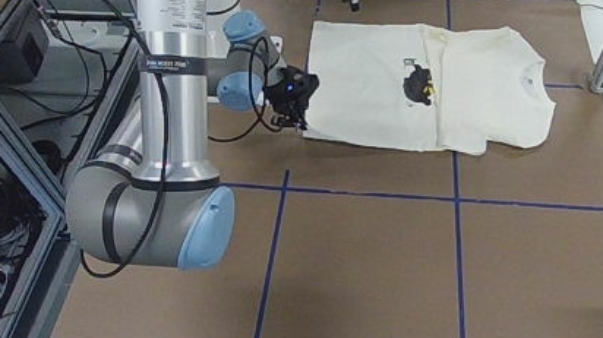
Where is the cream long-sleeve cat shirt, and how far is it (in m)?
(391, 87), 1.450 m
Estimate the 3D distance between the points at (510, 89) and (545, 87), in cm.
9.9
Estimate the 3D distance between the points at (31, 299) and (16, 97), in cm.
103.1
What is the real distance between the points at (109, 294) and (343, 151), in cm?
60.7
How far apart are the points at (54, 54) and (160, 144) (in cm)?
237.0
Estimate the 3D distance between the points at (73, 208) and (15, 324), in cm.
146.5
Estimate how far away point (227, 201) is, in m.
0.75
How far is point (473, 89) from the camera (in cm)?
145.4
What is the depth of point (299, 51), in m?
1.55
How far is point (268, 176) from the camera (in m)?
1.28
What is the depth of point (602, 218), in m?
1.22
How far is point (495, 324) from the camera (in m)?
1.07
